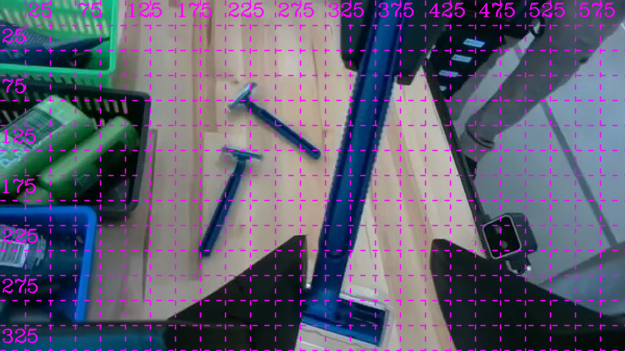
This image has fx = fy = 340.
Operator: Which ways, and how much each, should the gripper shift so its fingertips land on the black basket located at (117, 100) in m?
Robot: left by 0.202m, up by 0.031m, forward by 0.203m
